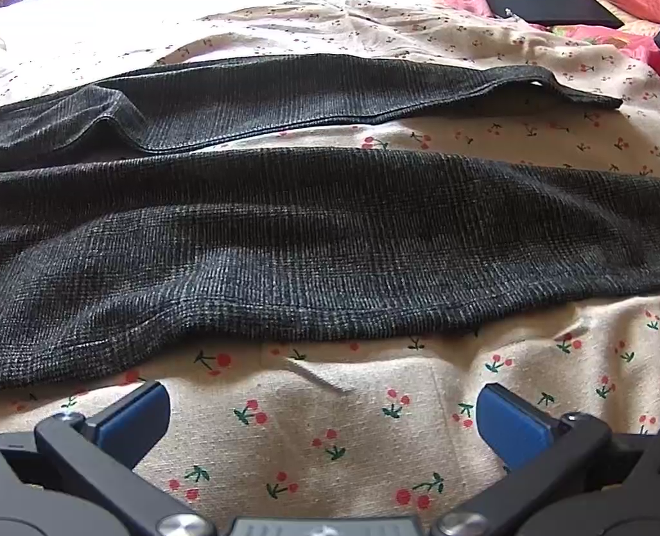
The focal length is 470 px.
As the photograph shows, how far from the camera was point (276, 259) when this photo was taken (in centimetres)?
24.9

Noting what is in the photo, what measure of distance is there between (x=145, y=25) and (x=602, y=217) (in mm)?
629

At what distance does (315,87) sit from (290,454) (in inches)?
12.41

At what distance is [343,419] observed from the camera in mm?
182

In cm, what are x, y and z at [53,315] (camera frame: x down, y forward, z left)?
(2.4, 21.3, 14.0)

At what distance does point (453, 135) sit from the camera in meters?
0.332

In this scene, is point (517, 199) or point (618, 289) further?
point (517, 199)

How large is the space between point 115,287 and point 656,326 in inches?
11.32

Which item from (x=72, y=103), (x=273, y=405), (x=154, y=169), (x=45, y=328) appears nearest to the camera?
(x=273, y=405)

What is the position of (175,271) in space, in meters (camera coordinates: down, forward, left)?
(0.002, 0.237, 0.079)

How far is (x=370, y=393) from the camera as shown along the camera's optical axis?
0.620 feet

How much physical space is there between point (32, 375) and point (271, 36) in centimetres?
47.9

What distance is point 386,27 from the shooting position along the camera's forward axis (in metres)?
0.556

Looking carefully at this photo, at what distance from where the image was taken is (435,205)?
27.4cm

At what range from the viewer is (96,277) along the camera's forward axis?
232 mm

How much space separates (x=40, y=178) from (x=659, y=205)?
42.4cm

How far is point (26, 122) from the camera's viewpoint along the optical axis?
0.392 m

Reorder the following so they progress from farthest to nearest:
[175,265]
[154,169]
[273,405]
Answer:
1. [154,169]
2. [175,265]
3. [273,405]

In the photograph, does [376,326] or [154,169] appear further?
[154,169]

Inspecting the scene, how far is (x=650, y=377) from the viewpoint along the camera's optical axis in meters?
0.193

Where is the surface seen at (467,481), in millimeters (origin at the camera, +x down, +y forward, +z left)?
(82, 166, -53)

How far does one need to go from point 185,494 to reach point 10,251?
19.4 centimetres

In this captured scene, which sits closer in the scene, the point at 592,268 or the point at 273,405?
the point at 273,405
